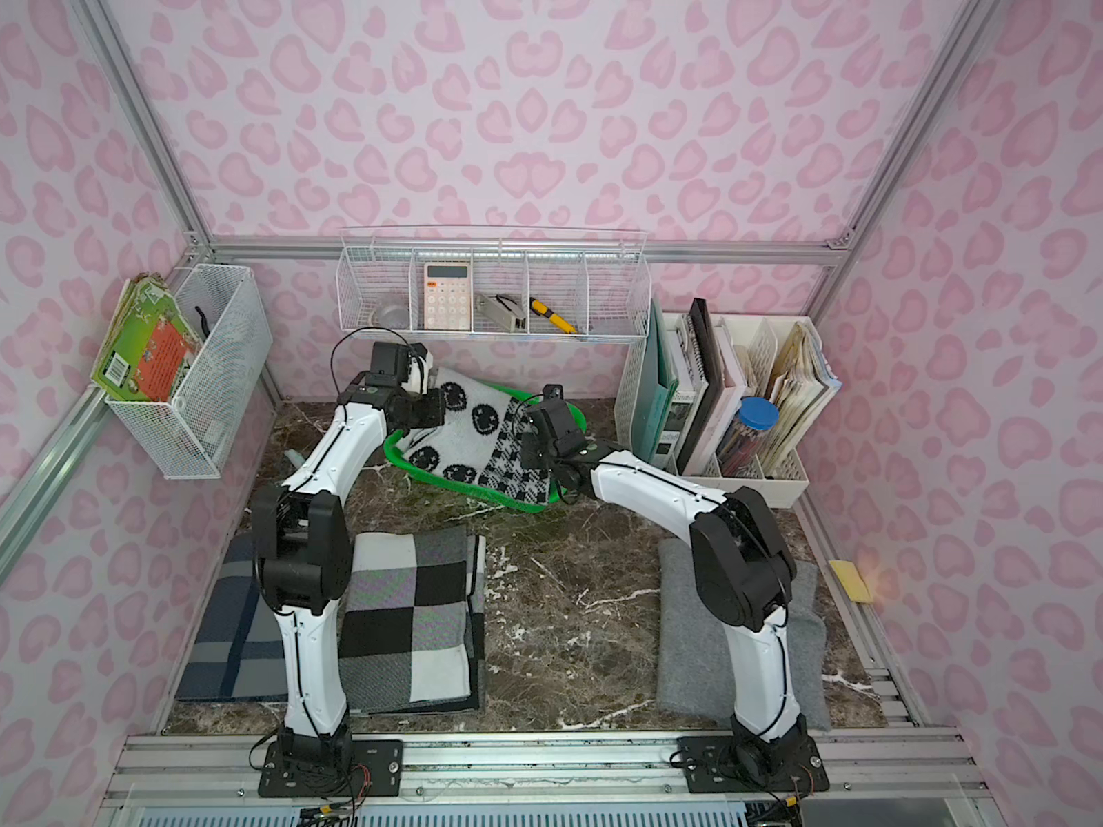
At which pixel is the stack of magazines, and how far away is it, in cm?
(803, 380), 88.8 cm
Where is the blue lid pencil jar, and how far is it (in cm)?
(739, 454), 98.1 cm
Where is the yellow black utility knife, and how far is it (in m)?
(560, 322), 0.992 m
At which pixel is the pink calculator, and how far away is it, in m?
(447, 284), 0.964 m
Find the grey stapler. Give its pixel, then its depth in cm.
(512, 318), 91.3 cm
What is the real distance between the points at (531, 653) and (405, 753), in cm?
24.1
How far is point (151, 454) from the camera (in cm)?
77.7
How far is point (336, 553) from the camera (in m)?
0.561
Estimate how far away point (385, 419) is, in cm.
70.8
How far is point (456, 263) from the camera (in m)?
0.962
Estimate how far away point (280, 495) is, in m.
0.558
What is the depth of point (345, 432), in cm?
65.1
